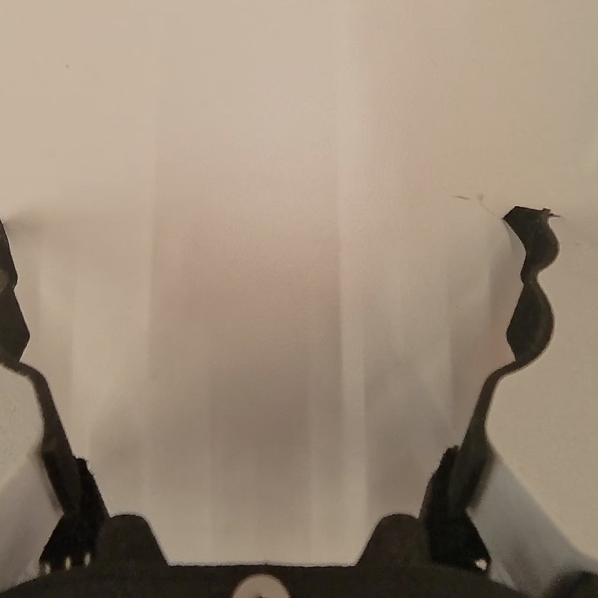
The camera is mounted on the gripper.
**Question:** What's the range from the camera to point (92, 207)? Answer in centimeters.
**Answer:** 14.1 centimeters

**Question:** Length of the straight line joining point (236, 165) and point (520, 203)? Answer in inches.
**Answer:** 3.1 inches

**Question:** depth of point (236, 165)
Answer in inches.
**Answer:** 5.7 inches

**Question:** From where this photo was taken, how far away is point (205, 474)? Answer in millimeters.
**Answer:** 138 millimeters

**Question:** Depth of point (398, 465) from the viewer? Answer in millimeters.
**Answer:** 141 millimeters

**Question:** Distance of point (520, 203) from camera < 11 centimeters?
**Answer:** no

